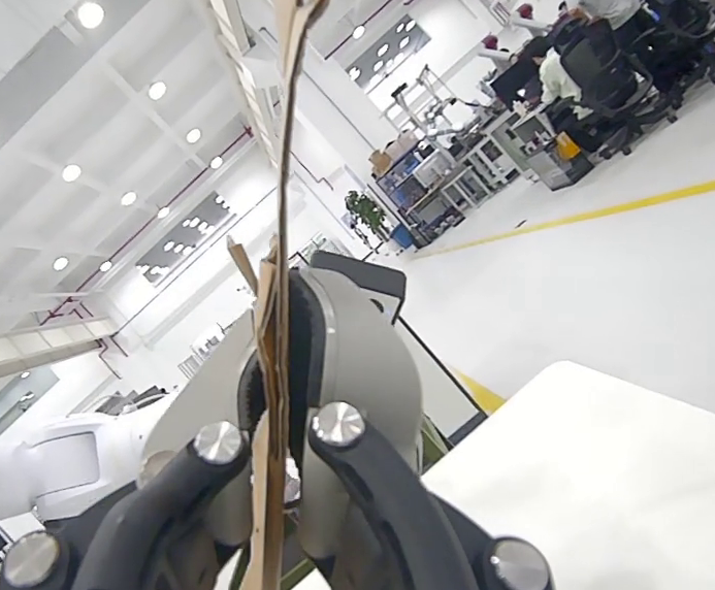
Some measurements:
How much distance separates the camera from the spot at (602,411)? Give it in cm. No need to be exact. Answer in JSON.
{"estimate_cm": 51}
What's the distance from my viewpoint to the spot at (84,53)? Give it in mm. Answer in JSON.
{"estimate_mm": 4027}
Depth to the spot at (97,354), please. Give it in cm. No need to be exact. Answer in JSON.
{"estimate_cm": 603}
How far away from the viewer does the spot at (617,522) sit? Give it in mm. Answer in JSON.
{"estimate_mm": 392}
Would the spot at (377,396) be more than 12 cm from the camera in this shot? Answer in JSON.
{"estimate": false}
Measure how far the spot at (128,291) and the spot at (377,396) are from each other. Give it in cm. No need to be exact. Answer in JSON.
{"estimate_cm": 725}
